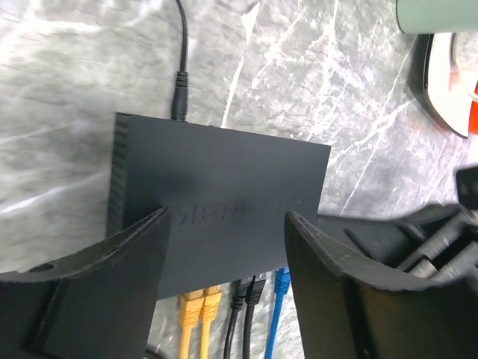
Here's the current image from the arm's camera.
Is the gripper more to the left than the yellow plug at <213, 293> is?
Nope
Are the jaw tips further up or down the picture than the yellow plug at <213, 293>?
Up
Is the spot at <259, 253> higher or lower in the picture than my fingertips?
Lower
